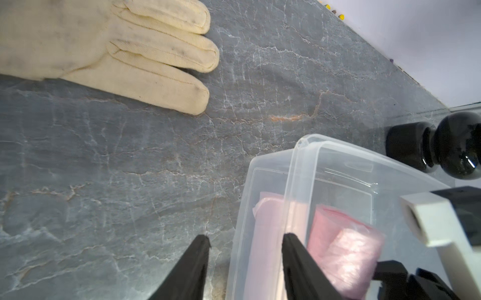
How far is it from the fingertips to the cream glove at (x=103, y=51), in millimeters? ~163 millimetres.
